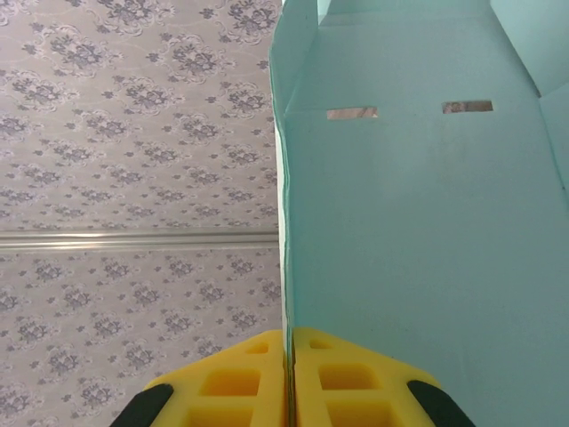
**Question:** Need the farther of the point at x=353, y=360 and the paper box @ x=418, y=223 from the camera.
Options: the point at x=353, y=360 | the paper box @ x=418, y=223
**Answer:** the paper box @ x=418, y=223

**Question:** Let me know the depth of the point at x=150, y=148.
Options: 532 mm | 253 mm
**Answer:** 532 mm

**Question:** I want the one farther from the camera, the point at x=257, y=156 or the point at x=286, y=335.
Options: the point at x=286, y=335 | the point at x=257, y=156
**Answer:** the point at x=257, y=156

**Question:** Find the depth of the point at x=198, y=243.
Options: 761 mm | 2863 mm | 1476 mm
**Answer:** 761 mm

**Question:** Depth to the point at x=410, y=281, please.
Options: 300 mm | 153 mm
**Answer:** 153 mm

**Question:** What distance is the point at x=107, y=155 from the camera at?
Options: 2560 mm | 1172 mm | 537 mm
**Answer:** 537 mm

